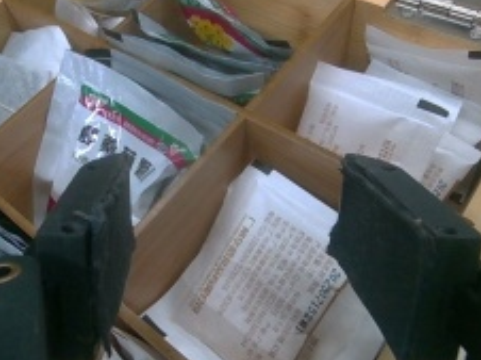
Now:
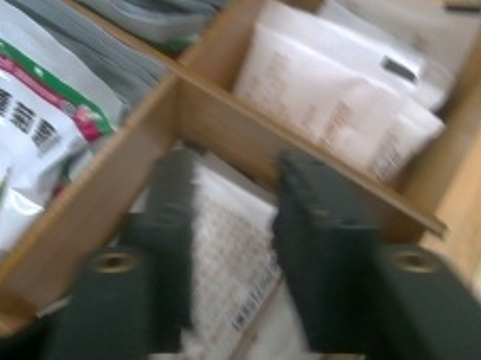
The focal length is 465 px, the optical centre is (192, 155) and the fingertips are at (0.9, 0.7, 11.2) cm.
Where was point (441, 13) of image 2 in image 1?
[469, 61]
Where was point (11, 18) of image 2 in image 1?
[122, 84]
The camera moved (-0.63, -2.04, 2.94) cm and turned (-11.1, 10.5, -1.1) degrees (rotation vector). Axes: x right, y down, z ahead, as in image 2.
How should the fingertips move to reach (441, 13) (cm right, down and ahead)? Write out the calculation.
Same point in image 1: (469, 61)
Lens distortion: small
With the camera's turn undone = (469, 61) rotated by (11.1, -10.5, 1.1) degrees = (378, -20)
Shift in x = 378 − 441 = -63 px
Pixels from centre = 378 − 192 = 186 px
Depth = (focal length × move right − pixels from centre × move ahead) ÷ shift = (465 × (-0.63) − 186 × 2.94) ÷ (-63) = (-292.95 − 546.84) ÷ (-63) = -839.79 ÷ (-63) = 13.3 cm
Right of the camera = (x − centre x) × depth ÷ focal length = (441 − 192) × 13.3 ÷ 465 = 7.1 cm
Down from the camera = (y − centre y) × depth ÷ focal length = (13 − 155) × 13.3 ÷ 465 = -4.1 cm
From the fingertips = (right, down, depth) − fingertips = (7.1, -4.1, 13.3) − (0.9, 0.7, 11.2) = (6.2, -4.8, 2.1) cm
Between the fingers? no
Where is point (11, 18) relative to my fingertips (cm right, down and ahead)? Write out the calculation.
Same point in image 1: (122, 84)
Lens distortion: small
With the camera's turn undone = (122, 84) rotated by (11.1, -10.5, 1.1) degrees = (27, -21)
Shift in y = -21 − 18 = -39 px
Pixels from centre = -21 − 155 = -176 px
Depth = (focal length × move down − pixels from centre × move ahead) ÷ shift = (465 × (-2.04) − (-176) × 2.94) ÷ (-39) = (-948.6 − (-517.44)) ÷ (-39) = -431.16 ÷ (-39) = 11.1 cm
Right of the camera = (x − centre x) × depth ÷ focal length = (11 − 192) × 11.1 ÷ 465 = -4.3 cm
Down from the camera = (y − centre y) × depth ÷ focal length = (18 − 155) × 11.1 ÷ 465 = -3.3 cm
From the fingertips = (right, down, depth) − fingertips = (-4.3, -3.3, 11.1) − (0.9, 0.7, 11.2) = (-5.2, -4.0, -0.1) cm
Between the fingers? no
